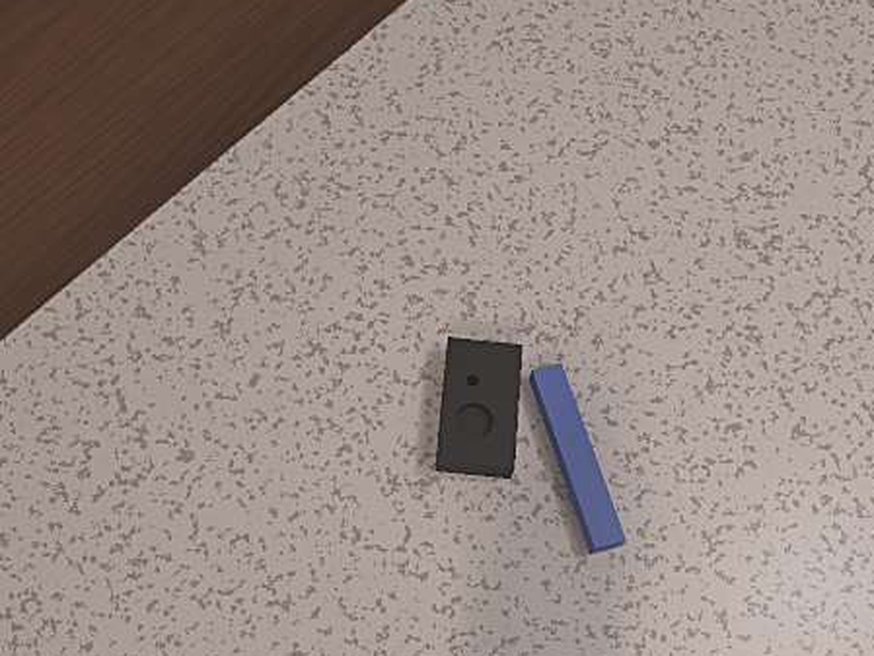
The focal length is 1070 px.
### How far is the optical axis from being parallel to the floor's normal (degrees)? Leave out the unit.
27

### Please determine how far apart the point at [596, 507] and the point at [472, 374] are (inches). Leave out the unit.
3

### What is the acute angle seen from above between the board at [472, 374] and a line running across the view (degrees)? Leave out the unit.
85

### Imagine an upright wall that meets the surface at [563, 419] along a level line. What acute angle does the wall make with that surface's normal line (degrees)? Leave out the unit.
1

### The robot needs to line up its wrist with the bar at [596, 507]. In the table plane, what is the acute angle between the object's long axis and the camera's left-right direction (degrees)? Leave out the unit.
73

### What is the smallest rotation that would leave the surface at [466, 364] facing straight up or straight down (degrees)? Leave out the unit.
1

